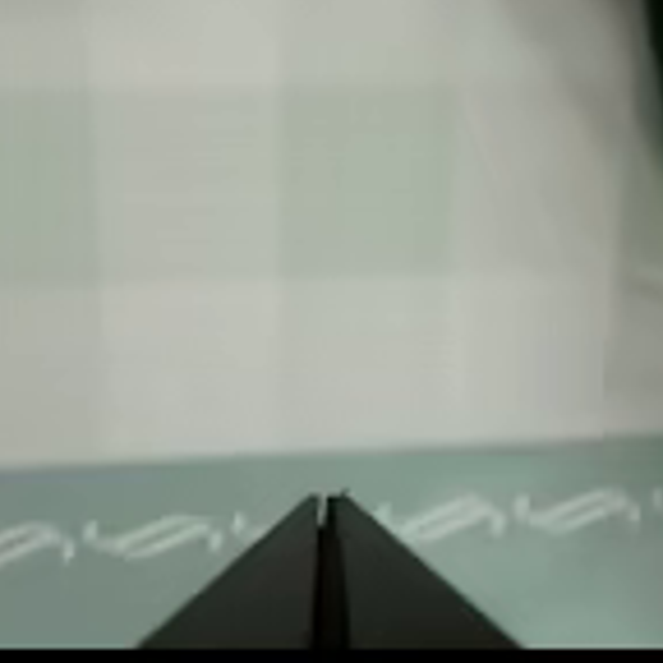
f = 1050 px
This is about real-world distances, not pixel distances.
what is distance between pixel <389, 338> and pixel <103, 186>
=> About 0.08 meters apart.
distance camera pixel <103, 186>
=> I'd estimate 0.24 meters.
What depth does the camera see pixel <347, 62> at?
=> Maybe 0.24 meters.
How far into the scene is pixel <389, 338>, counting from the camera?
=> Maybe 0.26 meters.
